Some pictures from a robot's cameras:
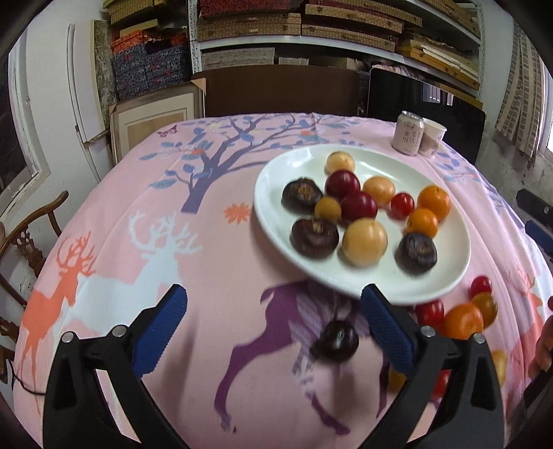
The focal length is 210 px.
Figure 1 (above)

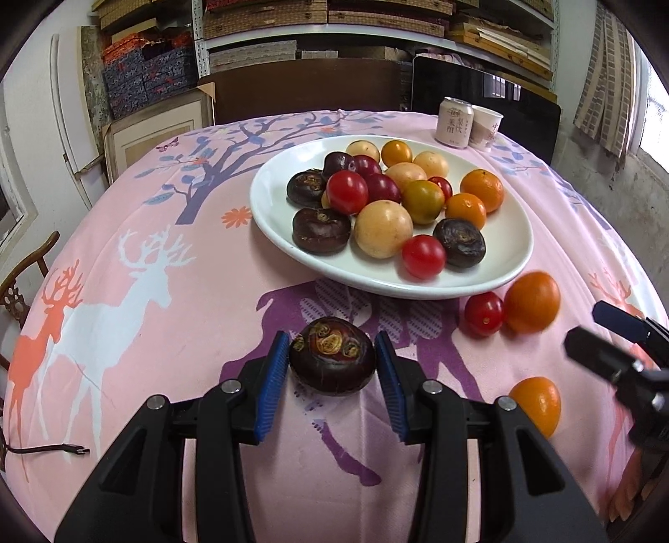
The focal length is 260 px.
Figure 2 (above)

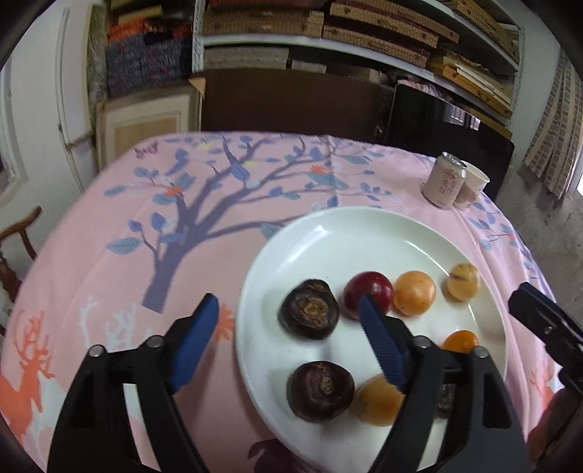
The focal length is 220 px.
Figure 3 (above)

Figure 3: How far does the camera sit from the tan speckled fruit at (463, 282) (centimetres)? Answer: 17.3
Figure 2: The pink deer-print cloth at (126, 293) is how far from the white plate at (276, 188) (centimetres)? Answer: 16.5
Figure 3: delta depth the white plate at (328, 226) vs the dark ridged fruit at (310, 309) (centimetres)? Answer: 7.0
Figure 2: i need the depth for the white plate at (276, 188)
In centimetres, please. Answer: 22.5
